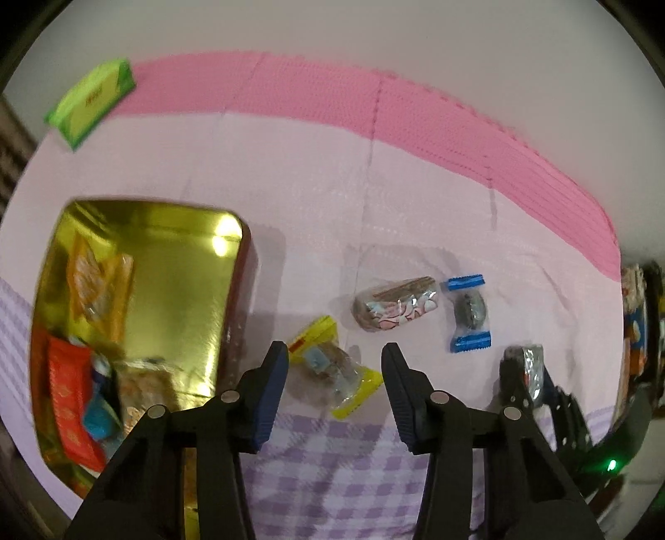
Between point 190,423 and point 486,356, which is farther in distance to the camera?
point 486,356

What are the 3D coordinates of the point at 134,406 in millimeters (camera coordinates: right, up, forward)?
(-138, -88, 121)

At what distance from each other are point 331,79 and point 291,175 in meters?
0.17

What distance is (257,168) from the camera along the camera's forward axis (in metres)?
0.20

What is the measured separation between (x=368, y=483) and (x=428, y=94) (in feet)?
1.50

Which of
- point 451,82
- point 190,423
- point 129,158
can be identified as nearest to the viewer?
point 190,423

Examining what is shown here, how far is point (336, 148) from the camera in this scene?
0.23 metres

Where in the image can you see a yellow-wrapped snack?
(332,374)

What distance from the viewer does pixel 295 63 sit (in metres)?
0.25

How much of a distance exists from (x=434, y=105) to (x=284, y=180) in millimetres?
248

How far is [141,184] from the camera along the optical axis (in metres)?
0.18

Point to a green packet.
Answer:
(91, 99)

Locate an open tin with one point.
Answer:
(233, 266)

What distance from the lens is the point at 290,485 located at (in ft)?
0.47

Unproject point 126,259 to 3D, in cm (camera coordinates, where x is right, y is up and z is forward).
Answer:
(-16.4, 1.7, 15.3)

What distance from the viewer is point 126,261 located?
0.15 m

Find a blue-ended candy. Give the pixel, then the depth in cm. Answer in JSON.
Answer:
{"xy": [467, 312], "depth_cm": 19.4}

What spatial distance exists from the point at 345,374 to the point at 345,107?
10.71 inches

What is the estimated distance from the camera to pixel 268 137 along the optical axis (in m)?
0.22

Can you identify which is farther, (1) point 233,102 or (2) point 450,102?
(2) point 450,102

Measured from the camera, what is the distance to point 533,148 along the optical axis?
0.942 feet

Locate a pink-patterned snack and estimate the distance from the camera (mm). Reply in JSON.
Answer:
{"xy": [395, 303], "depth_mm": 163}
